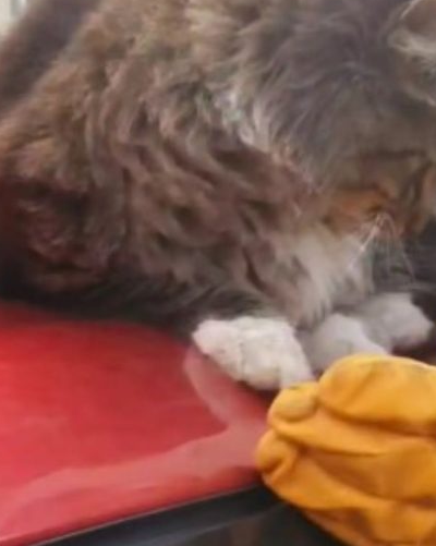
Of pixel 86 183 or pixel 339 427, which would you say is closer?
pixel 339 427

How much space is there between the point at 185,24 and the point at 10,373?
1016 mm

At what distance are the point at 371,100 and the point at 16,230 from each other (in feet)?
2.62

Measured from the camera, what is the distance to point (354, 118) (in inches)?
92.1

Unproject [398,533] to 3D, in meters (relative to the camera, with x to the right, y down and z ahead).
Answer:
(0.14, 0.20, 1.11)

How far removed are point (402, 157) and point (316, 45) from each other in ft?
0.89

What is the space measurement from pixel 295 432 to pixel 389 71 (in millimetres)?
1372

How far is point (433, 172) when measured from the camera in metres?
2.49

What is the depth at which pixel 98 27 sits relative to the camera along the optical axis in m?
2.05

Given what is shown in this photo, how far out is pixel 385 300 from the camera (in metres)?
2.08

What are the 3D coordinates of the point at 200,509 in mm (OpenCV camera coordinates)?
(-13, 169, 1057)

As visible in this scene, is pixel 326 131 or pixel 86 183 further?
pixel 326 131

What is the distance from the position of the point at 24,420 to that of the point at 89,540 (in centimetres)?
15

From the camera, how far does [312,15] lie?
7.44 feet

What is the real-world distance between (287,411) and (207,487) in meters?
0.10

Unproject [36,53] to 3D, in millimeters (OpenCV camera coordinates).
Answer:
(-253, -305, 2089)

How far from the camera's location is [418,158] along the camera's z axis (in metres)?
2.45

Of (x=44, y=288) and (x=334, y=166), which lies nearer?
(x=44, y=288)

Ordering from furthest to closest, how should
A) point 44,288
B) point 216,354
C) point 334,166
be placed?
point 334,166 → point 44,288 → point 216,354

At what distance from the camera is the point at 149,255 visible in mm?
1836

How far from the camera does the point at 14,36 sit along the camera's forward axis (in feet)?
7.07

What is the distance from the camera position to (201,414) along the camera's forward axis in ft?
3.97

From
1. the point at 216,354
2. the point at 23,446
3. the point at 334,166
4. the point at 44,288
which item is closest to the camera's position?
the point at 23,446
